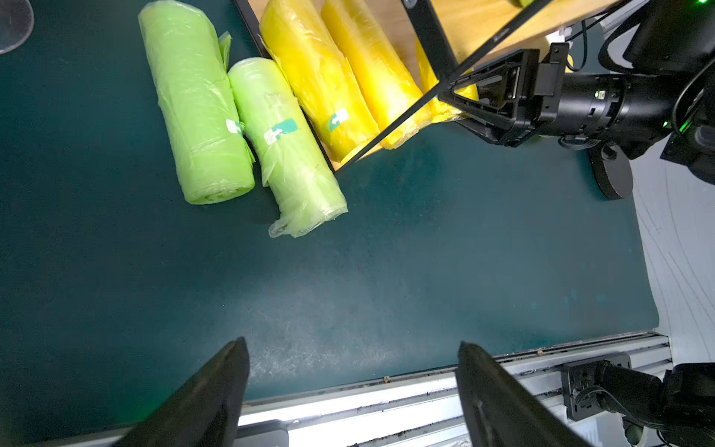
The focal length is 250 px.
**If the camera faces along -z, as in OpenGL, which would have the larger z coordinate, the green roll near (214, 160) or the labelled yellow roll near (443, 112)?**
the green roll

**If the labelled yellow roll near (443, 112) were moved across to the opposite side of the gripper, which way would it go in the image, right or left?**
left

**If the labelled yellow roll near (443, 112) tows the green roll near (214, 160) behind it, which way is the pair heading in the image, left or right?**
right

